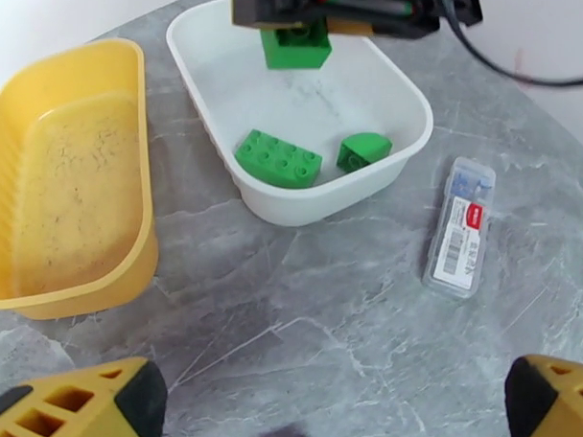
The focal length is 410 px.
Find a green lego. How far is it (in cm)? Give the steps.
Location: (275, 162)
Opposite edges: (239, 147), (316, 178)
Size in pixels = sqrt((316 - 239)^2 + (178 - 147)^2) = 83 px
Actual size: about 6.6 cm
Depth = focal length * actual size / size in pixels = 410 * 6.6 / 83 = 32.6 cm
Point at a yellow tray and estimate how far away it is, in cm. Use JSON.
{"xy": [62, 241], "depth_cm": 26.3}
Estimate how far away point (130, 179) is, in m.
0.303
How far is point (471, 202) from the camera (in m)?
0.319
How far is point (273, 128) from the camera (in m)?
0.354
